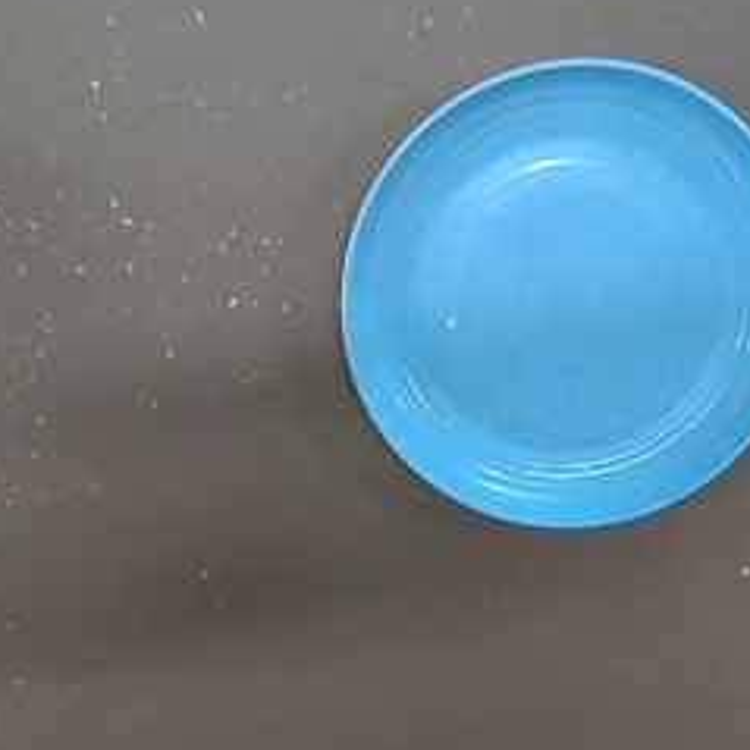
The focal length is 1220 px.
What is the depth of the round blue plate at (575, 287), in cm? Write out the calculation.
True size: about 19.6 cm
Opposite edges: (575, 61), (575, 525)
Size in pixels = 525 - 61 = 464 px
Depth = focal length * true size / size in pixels = 1220 * 19.6 / 464 = 51.5 cm
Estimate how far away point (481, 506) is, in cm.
54.2
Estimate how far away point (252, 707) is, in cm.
59.6
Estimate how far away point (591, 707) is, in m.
0.600
